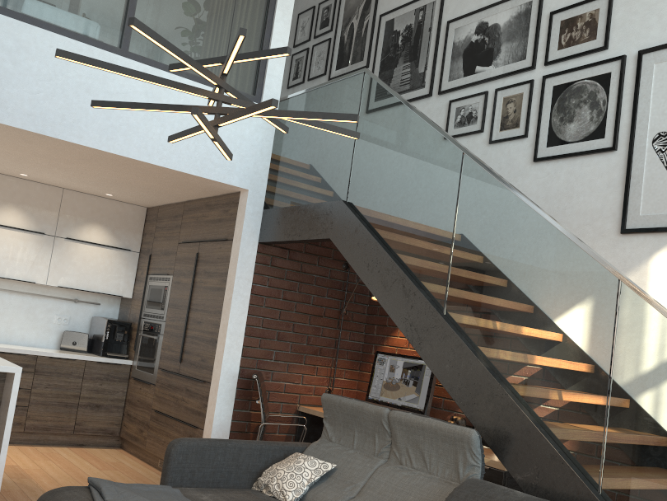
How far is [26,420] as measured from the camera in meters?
6.45

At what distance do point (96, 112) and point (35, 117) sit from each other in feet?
1.38

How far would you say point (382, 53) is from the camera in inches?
275

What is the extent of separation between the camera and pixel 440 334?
13.3ft

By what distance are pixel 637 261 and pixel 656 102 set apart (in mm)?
992

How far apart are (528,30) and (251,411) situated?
11.8 ft

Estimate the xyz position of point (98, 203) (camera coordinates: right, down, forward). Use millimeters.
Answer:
(-2326, -460, 7148)

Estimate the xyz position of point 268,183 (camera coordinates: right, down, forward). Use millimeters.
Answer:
(-528, -547, 5952)

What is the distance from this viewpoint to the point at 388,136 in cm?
481

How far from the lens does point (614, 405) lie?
3.19 metres

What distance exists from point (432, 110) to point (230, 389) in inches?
113

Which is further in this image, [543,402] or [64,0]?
[64,0]

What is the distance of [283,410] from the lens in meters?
5.94

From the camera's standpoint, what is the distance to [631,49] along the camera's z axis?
4.83 m

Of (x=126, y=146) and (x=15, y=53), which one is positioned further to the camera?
(x=126, y=146)

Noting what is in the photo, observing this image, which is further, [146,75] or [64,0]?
[64,0]

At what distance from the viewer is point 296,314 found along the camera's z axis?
19.8 ft

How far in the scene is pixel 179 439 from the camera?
13.2ft

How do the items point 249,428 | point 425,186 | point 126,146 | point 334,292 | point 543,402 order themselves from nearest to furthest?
point 543,402, point 425,186, point 126,146, point 249,428, point 334,292

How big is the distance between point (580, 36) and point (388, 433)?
3.07 meters

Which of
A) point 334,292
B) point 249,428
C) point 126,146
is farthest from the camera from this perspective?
point 334,292

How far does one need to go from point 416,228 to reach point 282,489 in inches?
66.9

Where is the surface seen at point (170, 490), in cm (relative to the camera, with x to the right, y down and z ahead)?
(-83, 123, 369)
